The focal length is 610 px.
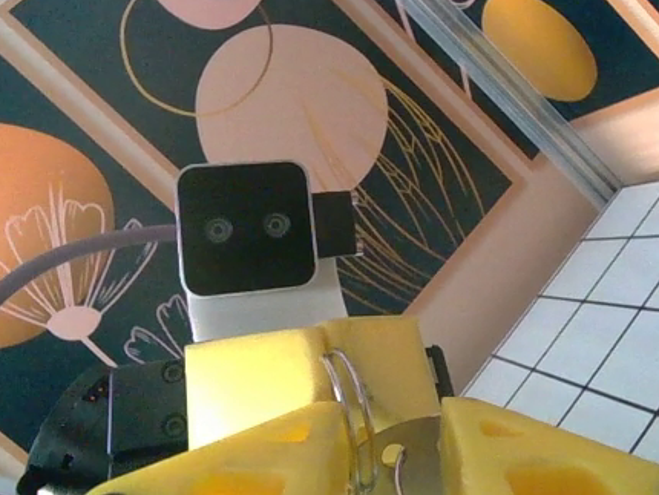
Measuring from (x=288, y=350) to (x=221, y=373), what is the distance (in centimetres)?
1.6

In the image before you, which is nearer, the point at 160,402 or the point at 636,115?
the point at 160,402

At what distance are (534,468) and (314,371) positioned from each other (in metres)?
0.043

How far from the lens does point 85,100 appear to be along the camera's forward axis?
0.751 metres

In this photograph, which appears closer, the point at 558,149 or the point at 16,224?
the point at 16,224

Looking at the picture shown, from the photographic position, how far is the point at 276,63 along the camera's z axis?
2.607 feet

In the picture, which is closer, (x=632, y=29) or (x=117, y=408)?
(x=117, y=408)

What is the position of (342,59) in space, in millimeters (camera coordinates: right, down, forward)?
(18, -256, 809)

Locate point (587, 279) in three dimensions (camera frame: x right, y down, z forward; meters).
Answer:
(0.311, 0.039, 0.709)

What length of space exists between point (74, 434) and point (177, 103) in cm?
59.9

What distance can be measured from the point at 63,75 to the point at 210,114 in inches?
6.98

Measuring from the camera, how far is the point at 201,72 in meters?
0.777

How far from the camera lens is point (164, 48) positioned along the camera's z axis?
76.9 cm

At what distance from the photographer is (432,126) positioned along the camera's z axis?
32.68 inches

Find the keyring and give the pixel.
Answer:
[357,439]

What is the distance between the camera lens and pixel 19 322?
2.416ft

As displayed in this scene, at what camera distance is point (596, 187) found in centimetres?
84.7

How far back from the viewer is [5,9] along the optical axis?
2.408ft
